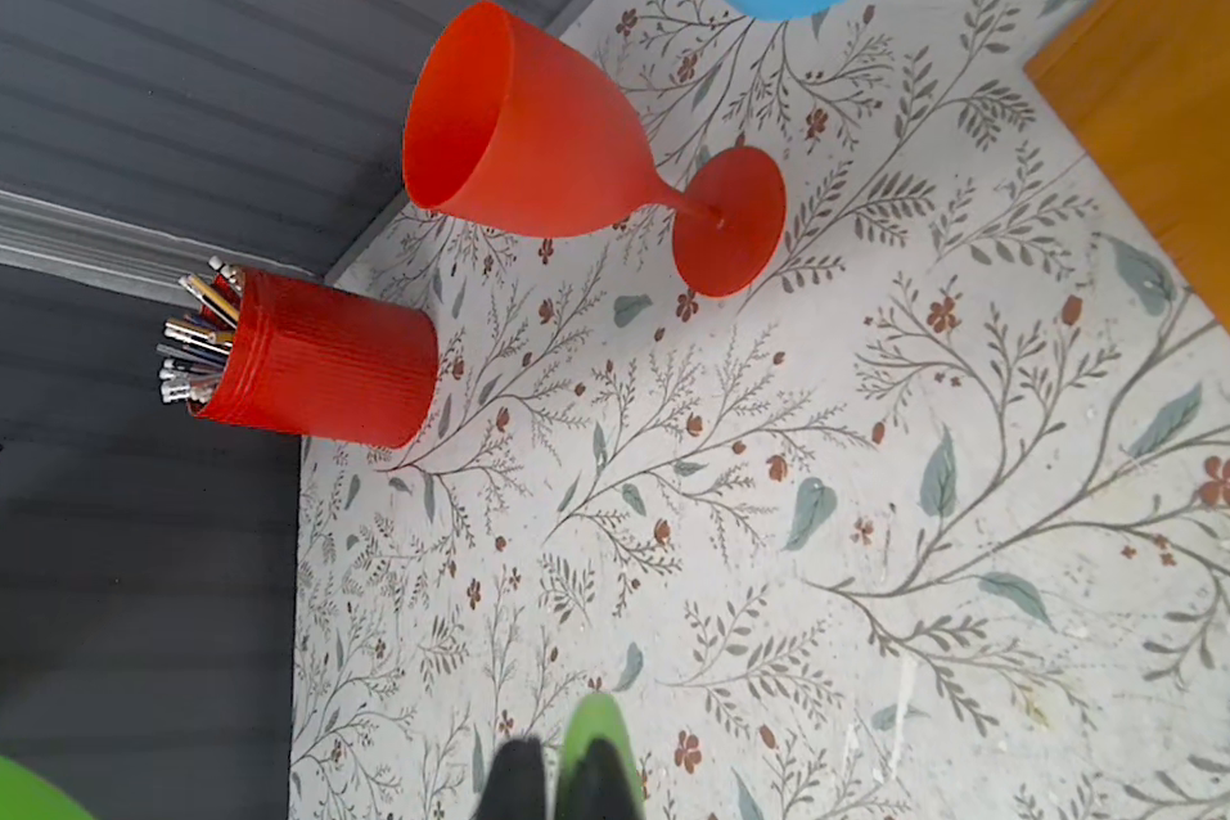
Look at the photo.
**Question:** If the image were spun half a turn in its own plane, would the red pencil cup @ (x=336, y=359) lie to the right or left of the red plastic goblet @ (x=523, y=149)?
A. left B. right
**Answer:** B.

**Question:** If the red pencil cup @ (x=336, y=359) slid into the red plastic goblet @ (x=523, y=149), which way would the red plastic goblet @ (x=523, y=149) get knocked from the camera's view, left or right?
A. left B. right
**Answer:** B.

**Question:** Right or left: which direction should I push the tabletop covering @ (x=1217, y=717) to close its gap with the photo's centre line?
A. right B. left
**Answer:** B.

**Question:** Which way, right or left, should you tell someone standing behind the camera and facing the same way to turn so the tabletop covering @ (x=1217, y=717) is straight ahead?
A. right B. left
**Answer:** A.

